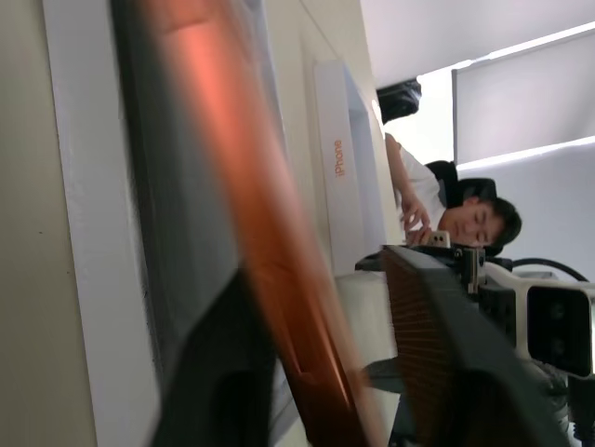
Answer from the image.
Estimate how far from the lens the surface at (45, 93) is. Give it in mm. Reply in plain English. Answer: The camera is separated from the surface at (45, 93) by 85 mm.
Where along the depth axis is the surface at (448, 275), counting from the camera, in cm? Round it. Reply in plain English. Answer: The surface at (448, 275) has a depth from the camera of 8 cm.
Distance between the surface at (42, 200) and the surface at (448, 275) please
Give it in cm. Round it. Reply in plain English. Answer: The surface at (42, 200) and the surface at (448, 275) are 9 cm apart.
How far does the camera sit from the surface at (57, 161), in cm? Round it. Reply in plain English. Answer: From the viewpoint of this photo, the surface at (57, 161) is 9 cm away.
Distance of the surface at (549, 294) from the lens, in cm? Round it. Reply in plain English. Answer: The surface at (549, 294) appears at a camera distance of 20 cm.
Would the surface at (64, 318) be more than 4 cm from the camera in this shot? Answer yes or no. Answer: Yes
